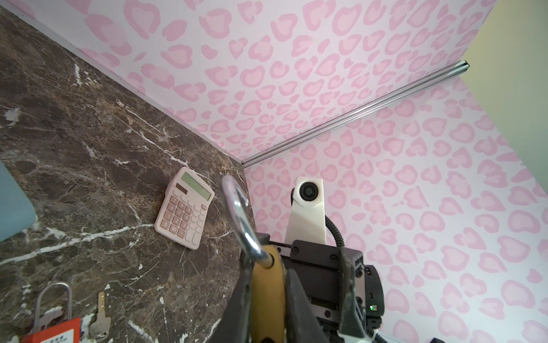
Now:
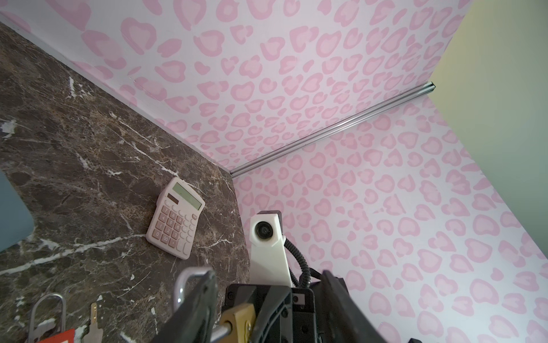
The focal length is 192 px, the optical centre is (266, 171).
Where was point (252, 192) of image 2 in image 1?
[264, 183]
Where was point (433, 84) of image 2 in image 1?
[467, 63]
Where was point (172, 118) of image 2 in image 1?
[181, 106]
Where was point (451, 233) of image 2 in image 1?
[482, 229]
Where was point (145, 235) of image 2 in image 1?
[154, 225]
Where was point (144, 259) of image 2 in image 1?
[153, 249]
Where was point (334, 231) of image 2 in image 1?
[348, 224]
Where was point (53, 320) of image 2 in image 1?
[60, 308]
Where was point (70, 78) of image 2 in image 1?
[76, 65]
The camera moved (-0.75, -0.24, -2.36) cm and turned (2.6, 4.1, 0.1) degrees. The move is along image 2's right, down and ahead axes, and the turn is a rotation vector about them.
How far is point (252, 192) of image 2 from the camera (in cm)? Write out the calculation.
Same point in image 1: (264, 183)
Lens distortion: small
With the camera's turn undone = (264, 183) rotated by (-2.6, -4.1, -0.1) degrees = (250, 192)
Shift in x = 250 − 252 = -2 px, too small to triangulate
Depth ≈ 94.0 cm
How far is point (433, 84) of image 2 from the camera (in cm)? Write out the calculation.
Same point in image 1: (467, 63)
Lens distortion: small, but non-square pixels can throw off triangulation
Depth ≈ 79.4 cm
